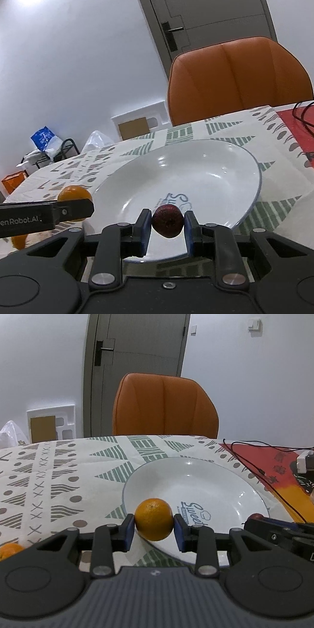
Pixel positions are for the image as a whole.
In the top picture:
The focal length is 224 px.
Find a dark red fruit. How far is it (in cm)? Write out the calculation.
Position in the image: (167, 221)
Edges: (162, 236), (173, 205)
Apparent size = √((173 − 162)² + (236 − 205)²) = 33 px
Actual size ≈ 1.9 cm
Depth = focal length × actual size ÷ apparent size = 224 × 1.9 ÷ 33 = 12.9 cm
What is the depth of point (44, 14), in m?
1.37
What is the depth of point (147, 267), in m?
0.20
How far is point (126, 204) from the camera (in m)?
0.29
